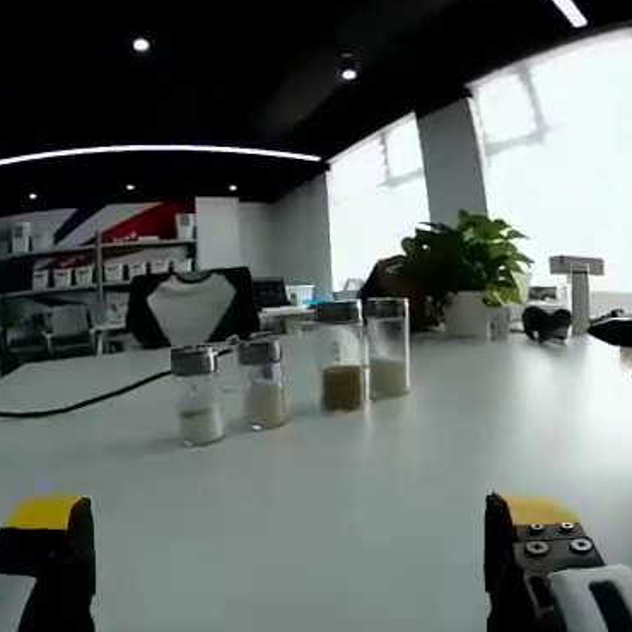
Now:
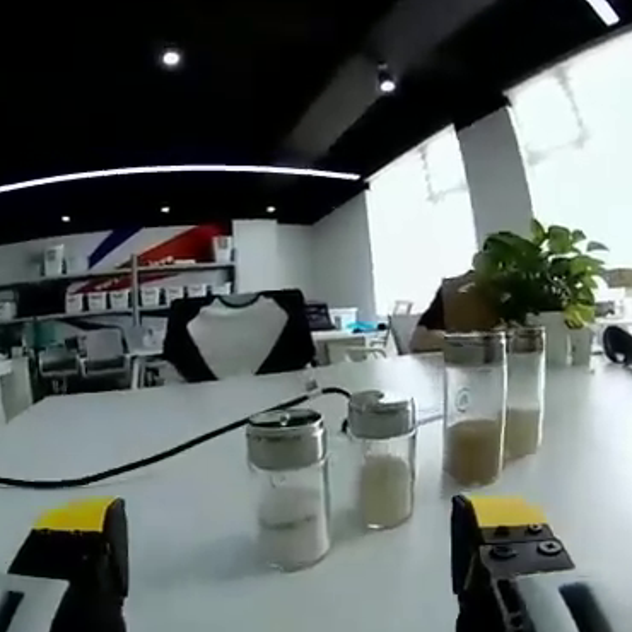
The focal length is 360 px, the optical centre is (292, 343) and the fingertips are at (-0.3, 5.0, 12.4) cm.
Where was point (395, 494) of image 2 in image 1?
[271, 405]
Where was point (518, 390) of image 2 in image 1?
[386, 345]
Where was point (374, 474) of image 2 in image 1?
[260, 393]
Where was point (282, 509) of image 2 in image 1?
[191, 403]
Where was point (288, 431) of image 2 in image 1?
[193, 350]
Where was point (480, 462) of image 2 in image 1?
[346, 394]
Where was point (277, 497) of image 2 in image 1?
[189, 397]
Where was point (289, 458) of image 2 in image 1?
[193, 368]
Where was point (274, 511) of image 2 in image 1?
[186, 404]
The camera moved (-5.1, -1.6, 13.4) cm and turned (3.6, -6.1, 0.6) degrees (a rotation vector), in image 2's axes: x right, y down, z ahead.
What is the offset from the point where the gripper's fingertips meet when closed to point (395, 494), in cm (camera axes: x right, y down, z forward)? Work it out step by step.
In image 1: (271, 405)
Lens distortion: too large to triangulate
Estimated depth: about 21.2 cm
Right of the camera: about 6.7 cm
Down from the camera: about 9.7 cm
Offset = (right, down, depth) - fingertips = (6.7, 9.7, 21.2) - (-0.3, 5.0, 12.4) = (7.0, 4.7, 8.8) cm
Between the fingers? no
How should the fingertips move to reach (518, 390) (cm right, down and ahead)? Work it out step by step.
In image 1: (386, 345)
Lens distortion: too large to triangulate
Estimated depth: about 28.3 cm
Right of the camera: about 20.8 cm
Down from the camera: about 4.3 cm
Offset = (right, down, depth) - fingertips = (20.8, 4.3, 28.3) - (-0.3, 5.0, 12.4) = (21.1, -0.7, 15.9) cm
Between the fingers? no
